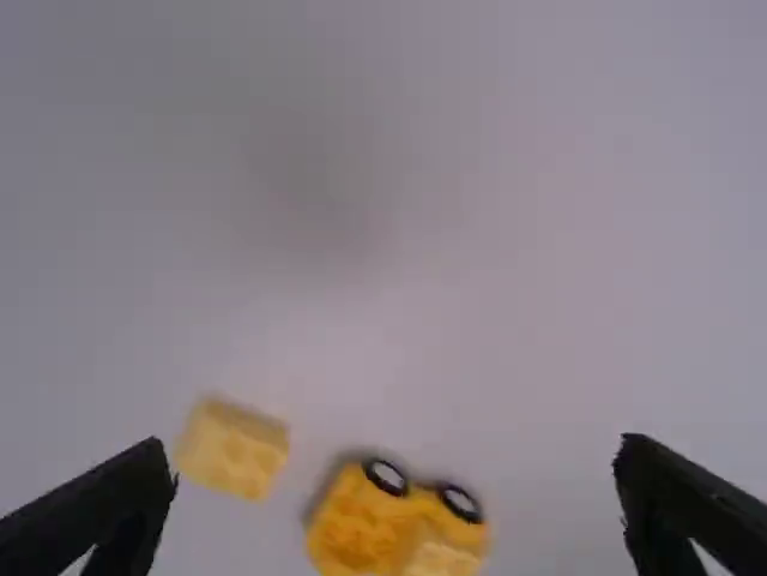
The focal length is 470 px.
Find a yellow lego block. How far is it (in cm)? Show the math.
Position in the image: (233, 449)
Opposite edges: (183, 433), (282, 466)
Size in the image = √((282 - 183)² + (466 - 433)²) = 104 px
Physical size ≈ 5.0 cm
Depth = focal length · physical size / size in the image = 470 · 5.0 / 104 = 22.6 cm
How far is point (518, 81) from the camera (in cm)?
22.2
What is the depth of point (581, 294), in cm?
26.2
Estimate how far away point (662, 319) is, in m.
0.280
